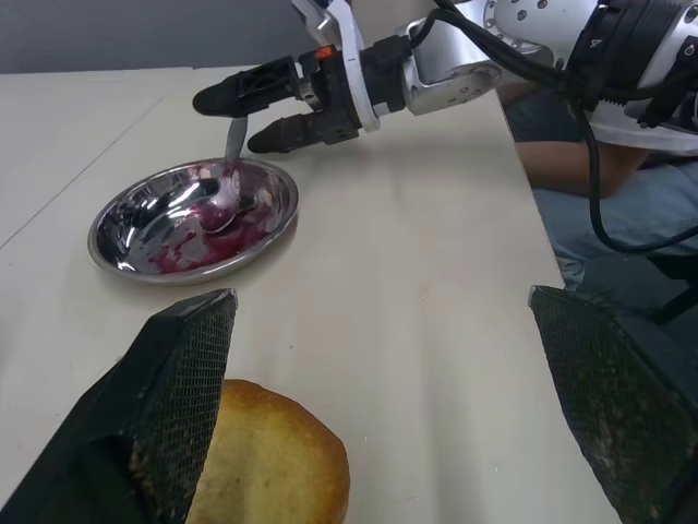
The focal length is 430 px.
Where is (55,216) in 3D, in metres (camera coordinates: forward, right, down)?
(0.345, -0.237, -0.039)

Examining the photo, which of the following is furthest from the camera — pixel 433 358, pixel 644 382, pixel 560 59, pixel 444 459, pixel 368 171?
pixel 368 171

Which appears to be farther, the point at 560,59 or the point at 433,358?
the point at 560,59

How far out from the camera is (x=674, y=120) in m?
0.244

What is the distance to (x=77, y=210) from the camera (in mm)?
350

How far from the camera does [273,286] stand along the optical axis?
26.4cm

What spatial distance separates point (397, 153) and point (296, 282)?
16.6 cm

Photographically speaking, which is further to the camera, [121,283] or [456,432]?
[121,283]

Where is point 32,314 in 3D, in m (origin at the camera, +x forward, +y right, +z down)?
(0.263, -0.195, 0.031)

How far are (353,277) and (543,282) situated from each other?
11.0cm

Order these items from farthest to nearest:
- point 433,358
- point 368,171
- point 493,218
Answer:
point 368,171
point 493,218
point 433,358

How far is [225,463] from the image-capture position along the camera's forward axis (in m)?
0.162

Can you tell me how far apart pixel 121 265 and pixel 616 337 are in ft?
0.900

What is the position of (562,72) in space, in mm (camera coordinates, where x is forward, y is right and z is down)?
(250, 125, -113)

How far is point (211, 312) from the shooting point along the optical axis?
85 millimetres

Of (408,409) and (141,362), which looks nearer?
(141,362)

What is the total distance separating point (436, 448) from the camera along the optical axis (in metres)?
0.183

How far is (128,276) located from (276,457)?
0.151 m

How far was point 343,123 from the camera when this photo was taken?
30.5cm

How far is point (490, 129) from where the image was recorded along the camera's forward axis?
0.392 m

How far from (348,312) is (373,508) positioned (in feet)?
0.334

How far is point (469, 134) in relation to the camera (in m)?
0.386

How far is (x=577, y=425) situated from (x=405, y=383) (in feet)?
0.420
